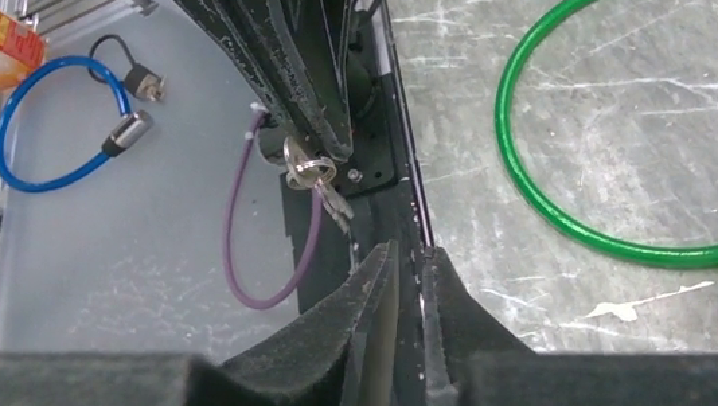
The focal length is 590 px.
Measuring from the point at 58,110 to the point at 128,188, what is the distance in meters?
0.188

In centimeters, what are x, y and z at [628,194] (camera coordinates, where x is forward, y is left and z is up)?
(42.1, -20.4, 0.6)

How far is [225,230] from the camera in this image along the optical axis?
57.8 centimetres

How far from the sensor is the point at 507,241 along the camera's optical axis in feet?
1.482

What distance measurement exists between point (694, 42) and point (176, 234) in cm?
50.5

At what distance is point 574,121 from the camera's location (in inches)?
18.08

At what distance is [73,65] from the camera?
773 millimetres

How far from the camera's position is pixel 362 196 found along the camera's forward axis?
526mm

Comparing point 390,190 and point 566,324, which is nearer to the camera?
point 566,324

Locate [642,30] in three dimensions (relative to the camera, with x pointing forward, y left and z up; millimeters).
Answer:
(459, -237, 145)

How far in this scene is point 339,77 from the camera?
181mm

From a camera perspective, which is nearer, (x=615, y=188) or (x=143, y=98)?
(x=615, y=188)

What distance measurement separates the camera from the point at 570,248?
0.427 meters

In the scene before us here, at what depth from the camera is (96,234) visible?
0.659 meters

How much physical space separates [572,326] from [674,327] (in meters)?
0.069

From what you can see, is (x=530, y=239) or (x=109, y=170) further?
(x=109, y=170)

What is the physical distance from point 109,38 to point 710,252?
723 millimetres

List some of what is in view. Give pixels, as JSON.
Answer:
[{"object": "green cable lock", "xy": [535, 195]}, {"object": "blue cable lock", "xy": [54, 133]}, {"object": "held keys", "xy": [309, 171]}]
